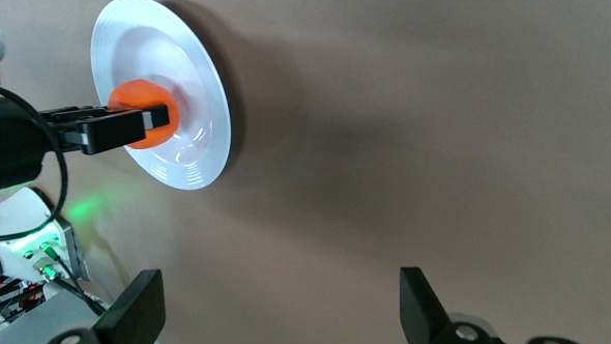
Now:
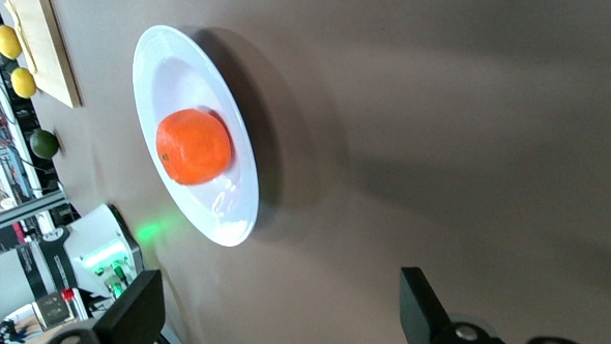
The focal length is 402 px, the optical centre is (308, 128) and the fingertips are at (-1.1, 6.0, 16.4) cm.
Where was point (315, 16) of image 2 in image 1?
out of view
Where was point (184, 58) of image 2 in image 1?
[157, 25]
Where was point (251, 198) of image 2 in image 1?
[220, 144]
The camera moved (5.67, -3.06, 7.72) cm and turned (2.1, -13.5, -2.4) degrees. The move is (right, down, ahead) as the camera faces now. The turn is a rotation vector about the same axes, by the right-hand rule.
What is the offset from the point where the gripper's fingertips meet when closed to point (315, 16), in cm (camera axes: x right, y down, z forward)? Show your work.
In image 1: out of view, so can't triangulate
Depth by eye ~ 26.1 cm
Right of the camera = (x - centre x) * depth / focal length = (315 - 308) * 26.1 / 402 = 0.5 cm
Down from the camera = (y - centre y) * depth / focal length = (16 - 128) * 26.1 / 402 = -7.3 cm
Offset = (right, down, depth) - fingertips = (0.5, -7.3, 26.1) - (-1.1, 6.0, 16.4) = (1.6, -13.3, 9.7) cm
Between the fingers? no
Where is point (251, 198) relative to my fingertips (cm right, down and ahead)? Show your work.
In image 1: (220, 144)
Lens distortion: small
Without the rotation = (220, 144) rotated by (-2.1, 13.5, 2.4) degrees = (315, 157)
Disparity in x = 315 - 251 = 64 px
Pixels from centre = 315 - 308 = 7 px
Depth = (focal length * move right - pixels from centre * move ahead) / disparity = (402 * 5.67 - 7 * 7.72) / 64 = (2279.34 - 54.04) / 64 = 2225.3 / 64 = 34.8 cm
Right of the camera = (x - centre x) * depth / focal length = (251 - 308) * 34.8 / 402 = -4.9 cm
Down from the camera = (y - centre y) * depth / focal length = (198 - 128) * 34.8 / 402 = 6.1 cm
Offset = (right, down, depth) - fingertips = (-4.9, 6.1, 34.8) - (-1.1, 6.0, 16.4) = (-3.8, 0.1, 18.4) cm
Between the fingers? no
